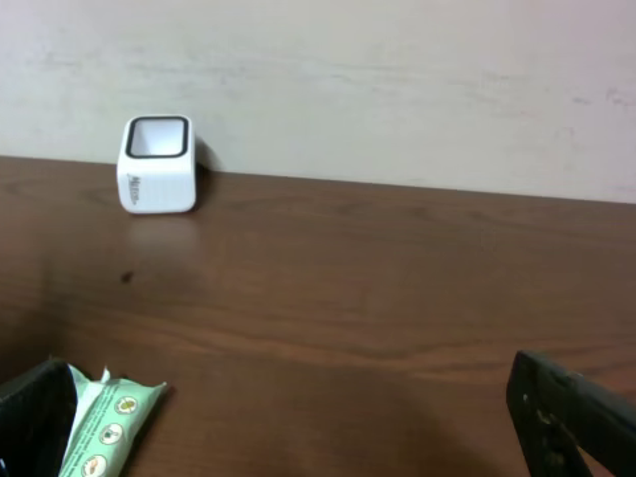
1. Which is at a greater distance from the camera, the surface at <440, 210> or the surface at <616, 327>?
My answer is the surface at <440, 210>.
2. distance from camera to the surface at <269, 162>?
Depth: 60.2 centimetres.
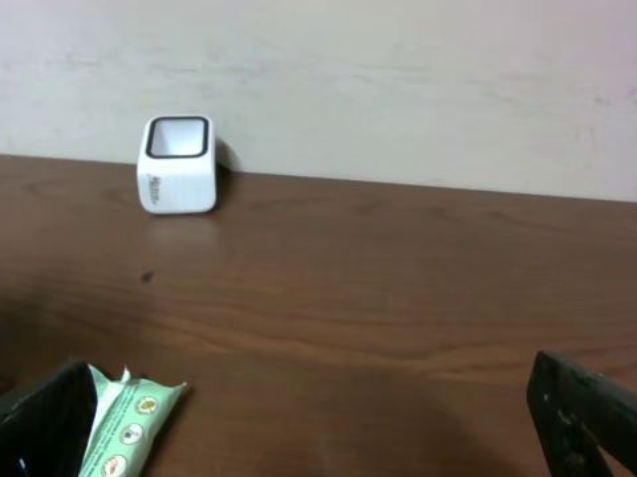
3. Which is at a greater distance from the camera, the surface at <583, 245> or the surface at <84, 78>?
My answer is the surface at <84, 78>.
4. distance from camera to the surface at <519, 213>?
Depth: 54.9 centimetres.
